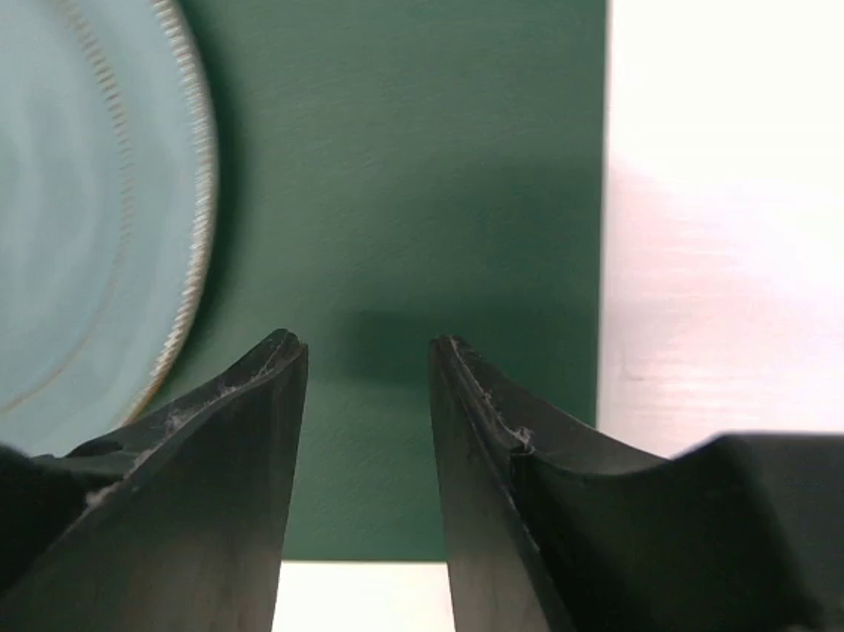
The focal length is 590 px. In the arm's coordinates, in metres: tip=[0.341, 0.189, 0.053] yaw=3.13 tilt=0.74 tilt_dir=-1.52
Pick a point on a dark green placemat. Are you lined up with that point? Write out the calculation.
Dark green placemat: pixel (407, 70)
Going straight down, the gripper lands at: (375, 315)
Gap right in the picture ≈ 0.009 m
Gap up in the picture ≈ 0.077 m
Picture right, in the arm's axes = (cos(yaw), sin(yaw)) = (cos(3.13), sin(3.13)) = (-1.000, 0.012)
Picture up, in the arm's axes = (-sin(yaw), cos(yaw)) = (-0.012, -1.000)
Move = gap right * picture right + gap up * picture up = 0.009 * (-1.000, 0.012) + 0.077 * (-0.012, -1.000) = (-0.010, -0.077) m
Target = tip + move = (0.341, 0.189) + (-0.010, -0.077) = (0.331, 0.112) m
Distance to move = sqrt((-0.010)^2 + (-0.077)^2) = 0.078 m
Lined up (within 0.02 m)? 0.078 >= 0.02, so no
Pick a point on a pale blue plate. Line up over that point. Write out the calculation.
Pale blue plate: pixel (60, 161)
Going straight down, the gripper lands at: (375, 315)
Gap right in the picture ≈ -0.100 m
Gap up in the picture ≈ 0.050 m
Picture right, in the arm's axes = (cos(yaw), sin(yaw)) = (cos(3.13), sin(3.13)) = (-1.000, 0.012)
Picture up, in the arm's axes = (-sin(yaw), cos(yaw)) = (-0.012, -1.000)
Move = gap right * picture right + gap up * picture up = -0.100 * (-1.000, 0.012) + 0.050 * (-0.012, -1.000) = (0.099, -0.051) m
Target = tip + move = (0.341, 0.189) + (0.099, -0.051) = (0.440, 0.138) m
Distance to move = sqrt(0.099^2 + (-0.051)^2) = 0.111 m
Already lined up (within 0.02 m)? 0.111 >= 0.02, so no
